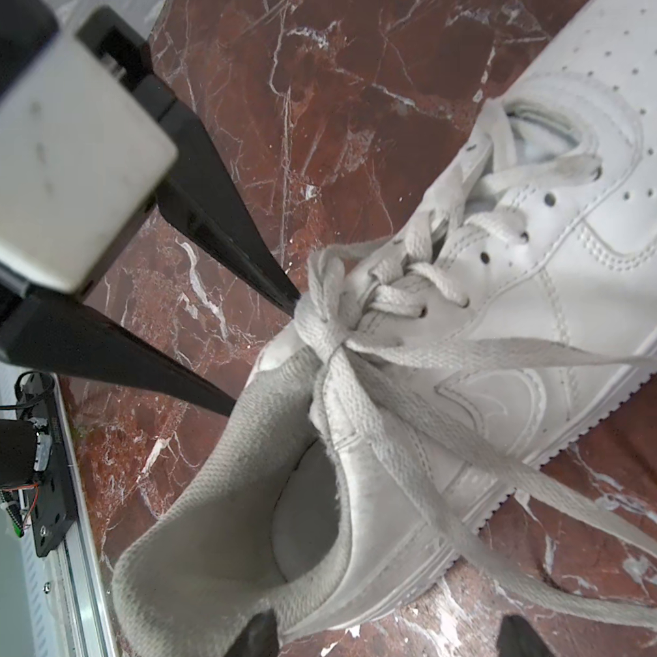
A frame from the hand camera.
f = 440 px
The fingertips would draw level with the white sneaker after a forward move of 7.5 centimetres.
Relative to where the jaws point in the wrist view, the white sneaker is 6.1 centimetres up.
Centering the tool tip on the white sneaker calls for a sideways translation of 5.9 centimetres right.
